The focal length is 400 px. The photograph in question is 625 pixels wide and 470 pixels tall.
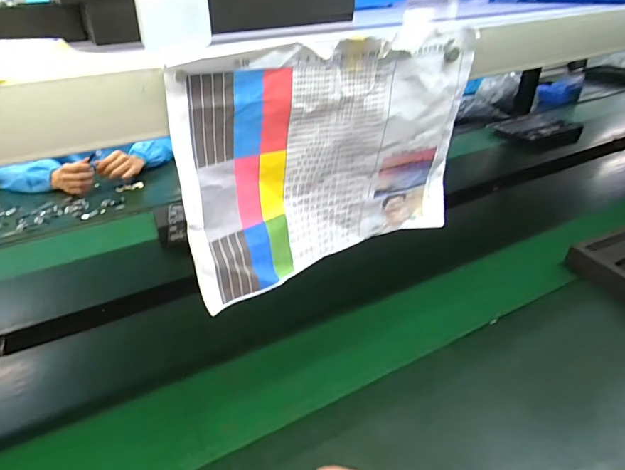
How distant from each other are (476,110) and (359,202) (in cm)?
165.2

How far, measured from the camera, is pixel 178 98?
0.850 ft

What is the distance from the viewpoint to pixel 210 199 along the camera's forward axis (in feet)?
1.012

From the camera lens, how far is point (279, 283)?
0.365 meters

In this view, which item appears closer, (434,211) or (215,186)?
(215,186)

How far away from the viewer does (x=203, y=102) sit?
0.271m

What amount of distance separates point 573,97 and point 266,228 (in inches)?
96.65

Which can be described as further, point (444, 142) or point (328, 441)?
point (328, 441)

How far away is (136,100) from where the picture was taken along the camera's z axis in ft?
0.810

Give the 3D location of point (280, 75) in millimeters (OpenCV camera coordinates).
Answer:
(-24, -120, 290)

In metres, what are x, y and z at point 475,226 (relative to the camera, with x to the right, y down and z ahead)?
(0.562, -0.040, 1.517)

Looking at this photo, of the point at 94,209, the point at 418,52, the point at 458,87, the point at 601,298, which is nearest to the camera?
the point at 418,52

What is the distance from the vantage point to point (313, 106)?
319mm

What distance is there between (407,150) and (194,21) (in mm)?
232

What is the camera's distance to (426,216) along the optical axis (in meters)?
0.475

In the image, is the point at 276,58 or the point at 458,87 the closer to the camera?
the point at 276,58

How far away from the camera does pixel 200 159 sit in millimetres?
289

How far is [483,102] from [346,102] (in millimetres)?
1820

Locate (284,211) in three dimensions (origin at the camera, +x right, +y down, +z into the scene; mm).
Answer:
(-27, -23, 367)

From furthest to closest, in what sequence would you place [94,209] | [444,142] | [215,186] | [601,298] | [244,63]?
[94,209] → [601,298] → [444,142] → [215,186] → [244,63]

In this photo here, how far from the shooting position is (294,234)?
0.380m

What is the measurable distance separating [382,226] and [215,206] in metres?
0.209

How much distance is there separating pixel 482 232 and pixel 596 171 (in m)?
0.789
